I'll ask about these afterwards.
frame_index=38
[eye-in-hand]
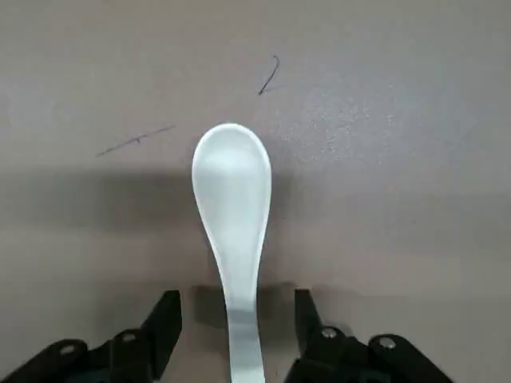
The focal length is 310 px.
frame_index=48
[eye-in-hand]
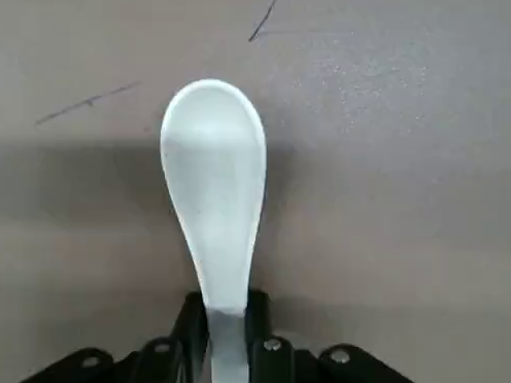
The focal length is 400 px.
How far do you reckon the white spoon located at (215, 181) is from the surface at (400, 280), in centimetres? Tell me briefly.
About 8.3 cm, straight-line.
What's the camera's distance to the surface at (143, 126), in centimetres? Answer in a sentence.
I'd estimate 15.1 cm.
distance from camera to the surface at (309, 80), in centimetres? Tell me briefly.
14.8 cm, roughly.
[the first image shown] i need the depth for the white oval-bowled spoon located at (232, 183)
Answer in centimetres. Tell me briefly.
Estimated at 14.4 cm.
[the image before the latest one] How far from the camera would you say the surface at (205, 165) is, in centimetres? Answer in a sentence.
The camera is 14.4 cm from the surface at (205, 165).
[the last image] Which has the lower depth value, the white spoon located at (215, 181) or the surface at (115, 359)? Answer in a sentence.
The white spoon located at (215, 181) is closest.
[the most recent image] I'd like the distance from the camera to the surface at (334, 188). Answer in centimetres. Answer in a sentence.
Its depth is about 15.4 cm.
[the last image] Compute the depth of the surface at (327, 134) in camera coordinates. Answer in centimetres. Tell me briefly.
Estimated at 15.1 cm.
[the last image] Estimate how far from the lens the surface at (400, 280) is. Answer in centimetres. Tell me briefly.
Looks like 15.9 cm.
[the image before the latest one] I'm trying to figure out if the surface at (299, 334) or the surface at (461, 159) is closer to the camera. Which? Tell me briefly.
The surface at (299, 334), it seems.
